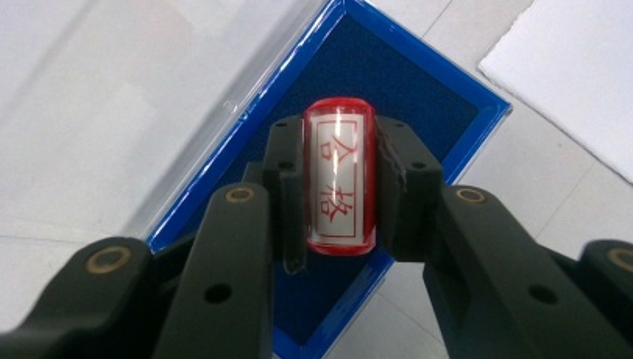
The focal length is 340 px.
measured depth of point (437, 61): 133 millimeters
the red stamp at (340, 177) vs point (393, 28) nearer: The red stamp at (340, 177)
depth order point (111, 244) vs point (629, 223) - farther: Point (629, 223)
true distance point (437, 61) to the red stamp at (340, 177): 69 millimeters
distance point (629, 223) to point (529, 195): 42 millimeters
